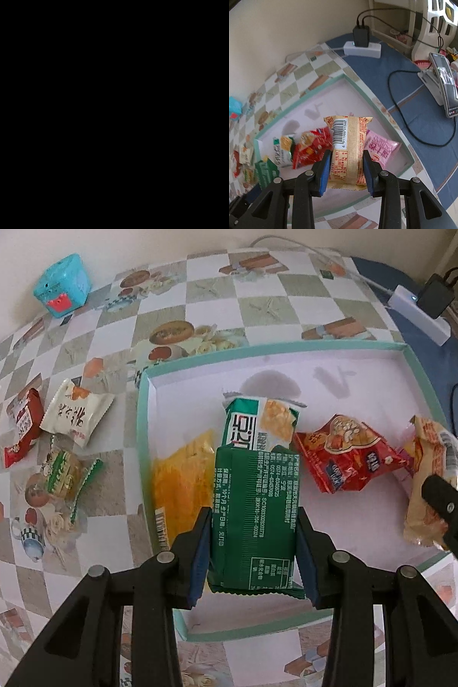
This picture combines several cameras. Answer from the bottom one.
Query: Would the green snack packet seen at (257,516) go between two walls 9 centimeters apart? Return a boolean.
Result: True
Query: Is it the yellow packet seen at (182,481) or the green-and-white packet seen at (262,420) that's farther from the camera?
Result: green-and-white packet
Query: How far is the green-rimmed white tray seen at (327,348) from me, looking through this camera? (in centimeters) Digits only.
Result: 20.9
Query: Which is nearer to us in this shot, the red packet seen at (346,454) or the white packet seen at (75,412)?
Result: red packet
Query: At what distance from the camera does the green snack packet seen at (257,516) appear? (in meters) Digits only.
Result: 0.104
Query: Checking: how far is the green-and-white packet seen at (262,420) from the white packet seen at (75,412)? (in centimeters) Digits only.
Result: 18.5
